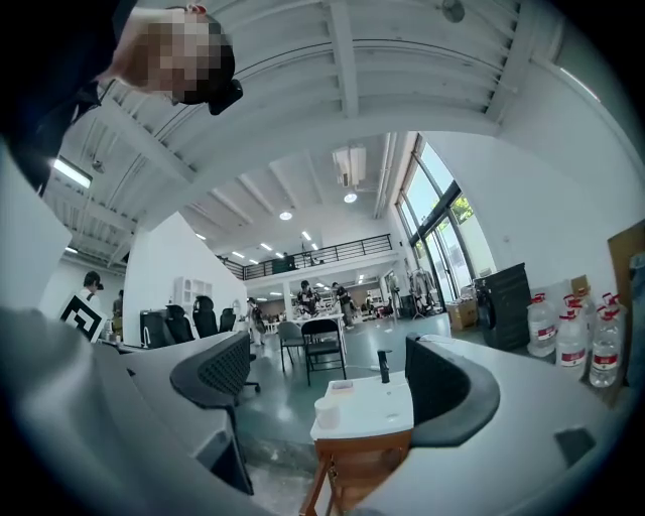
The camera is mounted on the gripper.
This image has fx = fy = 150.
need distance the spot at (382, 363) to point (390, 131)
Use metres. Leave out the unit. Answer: 1.85
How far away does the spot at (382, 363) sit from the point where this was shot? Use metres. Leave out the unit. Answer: 0.63
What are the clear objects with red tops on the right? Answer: Large plastic bottles
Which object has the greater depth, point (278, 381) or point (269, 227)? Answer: point (269, 227)
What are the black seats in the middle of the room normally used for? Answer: Sitting on
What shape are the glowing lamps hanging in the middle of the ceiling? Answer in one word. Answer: Round
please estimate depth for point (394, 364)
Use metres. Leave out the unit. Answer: 1.65
